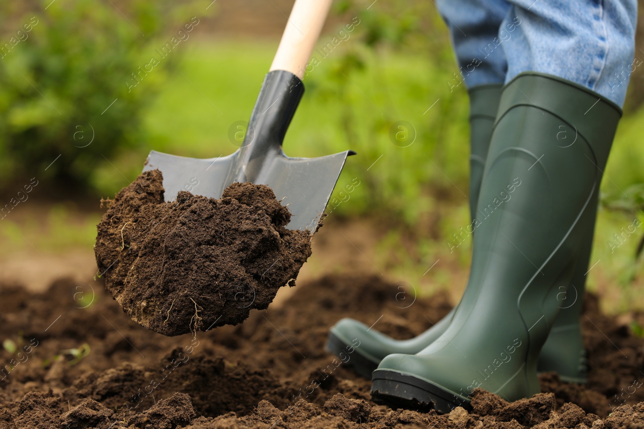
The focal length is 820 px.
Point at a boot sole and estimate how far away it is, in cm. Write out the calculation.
Position in the image: (412, 393)
Edge pixels: (371, 384), (471, 408)
Apparent size = √((471 − 371)² + (408 − 384)²) = 103 px
True size ≈ 10.0 cm
Depth = focal length × true size / apparent size = 820 × 10.0 / 103 = 79.6 cm
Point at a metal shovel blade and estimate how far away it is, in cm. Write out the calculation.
Position in the image: (261, 161)
Edge pixels: (145, 167), (353, 153)
Apparent size = √((353 − 145)² + (167 − 153)²) = 208 px
True size ≈ 23.1 cm
Depth = focal length × true size / apparent size = 820 × 23.1 / 208 = 91.1 cm
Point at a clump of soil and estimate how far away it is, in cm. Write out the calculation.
Position in the image: (197, 255)
Edge pixels: (96, 257), (309, 251)
Apparent size = √((309 − 96)² + (257 − 251)²) = 213 px
True size ≈ 20.4 cm
Depth = focal length × true size / apparent size = 820 × 20.4 / 213 = 78.5 cm
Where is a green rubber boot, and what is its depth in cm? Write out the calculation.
Position in the image: (513, 249)
Edge pixels: (446, 411), (580, 87)
Apparent size = √((580 − 446)² + (411 − 87)²) = 351 px
True size ≈ 35.5 cm
Depth = focal length × true size / apparent size = 820 × 35.5 / 351 = 82.9 cm
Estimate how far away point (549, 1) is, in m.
0.817
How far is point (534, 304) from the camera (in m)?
0.836
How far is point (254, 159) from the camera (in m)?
0.901
